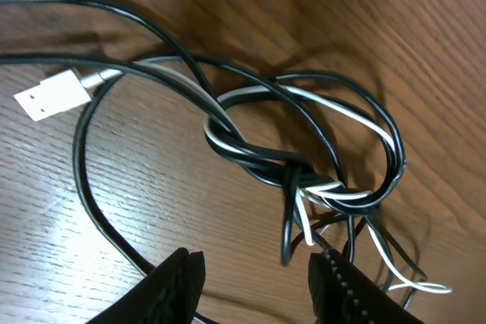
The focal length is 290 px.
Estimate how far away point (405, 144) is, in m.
0.21
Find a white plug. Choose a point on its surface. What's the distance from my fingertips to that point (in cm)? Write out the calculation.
Where the fingertips would meet: at (254, 265), depth ~ 9.5 cm
White plug: at (60, 94), depth ~ 13.5 cm
Forward = object depth - fingertip depth = 13.5 - 9.5 = 4.0 cm
Right of the fingertips ~ -9.1 cm
Down from the fingertips ~ -6.5 cm
Total distance = sqrt(forward**2 + right**2 + down**2) = sqrt(4.0**2 + (-9.1)**2 + (-6.5)**2) = 11.9 cm
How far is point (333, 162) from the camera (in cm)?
19.3
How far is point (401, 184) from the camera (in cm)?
22.9
